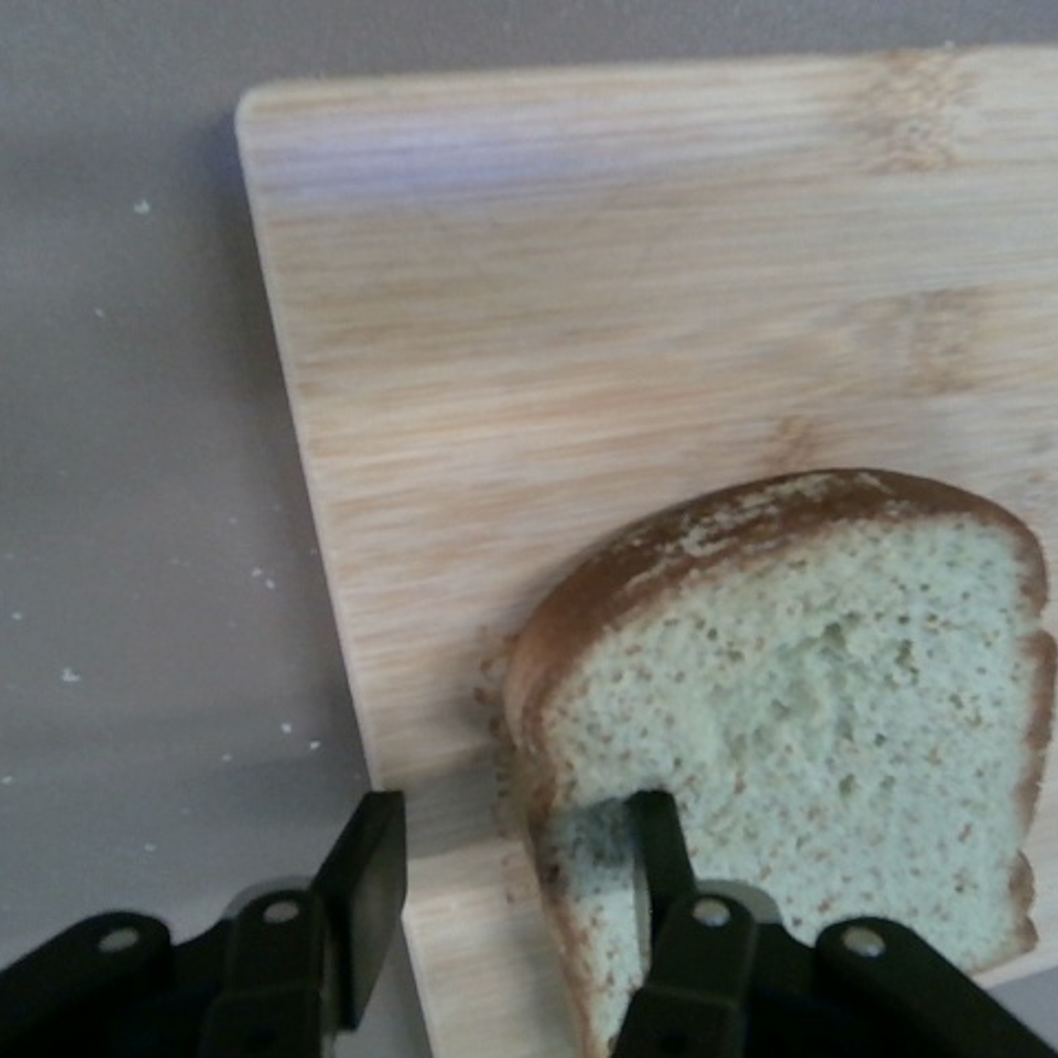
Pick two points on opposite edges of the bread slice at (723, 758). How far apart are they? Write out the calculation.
Real size ≈ 10.5 cm
Edge pixels: (524, 803), (1053, 684)
Size in pixels = sqrt((1053 - 524)^2 + (803 - 684)^2) = 542 px
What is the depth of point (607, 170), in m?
0.123
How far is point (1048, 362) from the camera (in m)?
0.156
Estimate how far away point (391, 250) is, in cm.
12.0
